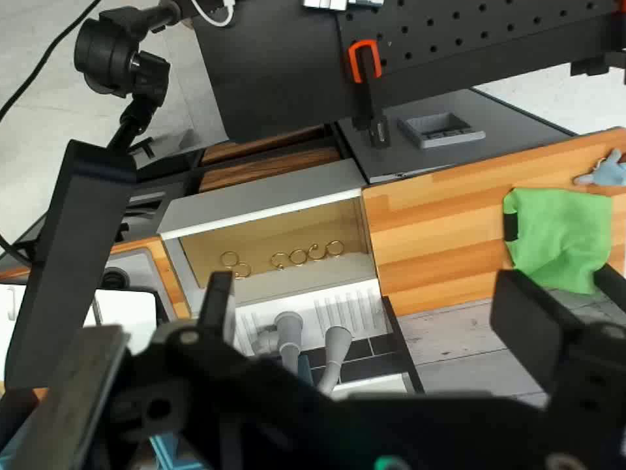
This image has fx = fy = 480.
Prompt: Next: the spot located at <313, 277> or the point at <228, 162>, which is closer to the camera? Reply in plain English.
Response: That's the spot located at <313, 277>.

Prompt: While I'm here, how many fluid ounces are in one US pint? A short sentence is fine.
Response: One US pint is 16 US fluid ounces.

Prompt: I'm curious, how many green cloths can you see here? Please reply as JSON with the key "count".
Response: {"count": 1}

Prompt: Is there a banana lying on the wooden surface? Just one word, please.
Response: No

Prompt: From the spot located at <313, 277>, how far is the green towel located at <565, 231>? Reply in plain English.
Response: My estimate is 43 centimetres.

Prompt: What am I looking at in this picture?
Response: It's a tilted view past dark gripper parts of a kitchen-like setup, with a striped wooden surface holding a green cloth, an open compartment with gold-coloured rings, and grey pipes below.

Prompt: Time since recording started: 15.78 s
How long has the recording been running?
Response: 15.78 seconds

